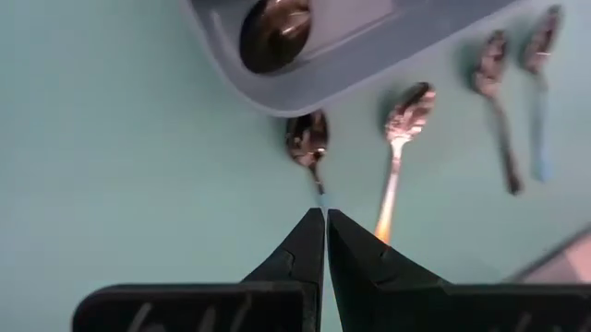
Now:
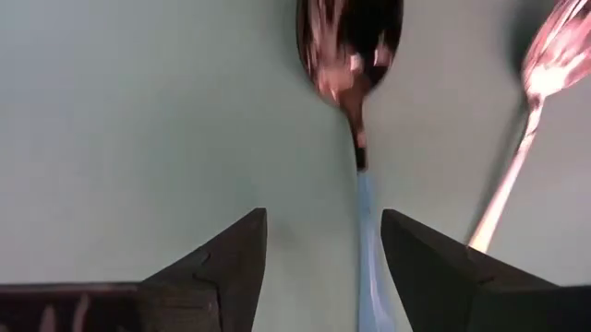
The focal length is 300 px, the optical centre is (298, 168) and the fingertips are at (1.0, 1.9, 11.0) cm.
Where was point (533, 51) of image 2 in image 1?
[389, 124]
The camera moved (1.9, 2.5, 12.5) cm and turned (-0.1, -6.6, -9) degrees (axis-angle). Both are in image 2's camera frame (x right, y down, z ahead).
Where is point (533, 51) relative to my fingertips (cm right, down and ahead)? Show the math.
Same point in image 1: (389, 124)
Lens distortion: small
Corrected for the turn = (389, 124) rotated by (0.1, 6.6, 9) degrees = (434, 140)
Shift in x = 434 - 533 = -99 px
Pixels from centre = 434 - 298 = 136 px
Depth = (focal length * move right - pixels from centre * move ahead) / shift = (300 * 1.9 - 136 * 12.5) / (-99) = (570 - 1700) / (-99) = -1130 / (-99) = 11.4 cm
Right of the camera ~ 9.1 cm
Down from the camera ~ -4.5 cm
Offset = (right, down, depth) - fingertips = (9.1, -4.5, 11.4) - (1.0, 1.9, 11.0) = (8.1, -6.4, 0.4) cm
Would closing now pinch that exact spot? no
